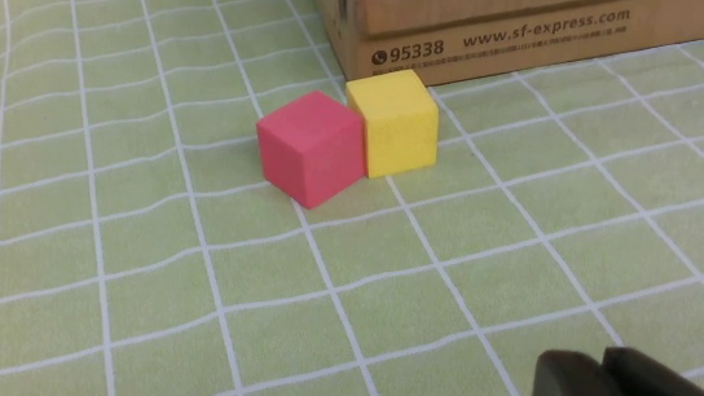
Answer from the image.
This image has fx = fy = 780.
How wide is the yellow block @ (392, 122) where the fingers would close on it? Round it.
4 cm

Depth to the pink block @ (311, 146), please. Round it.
37 cm

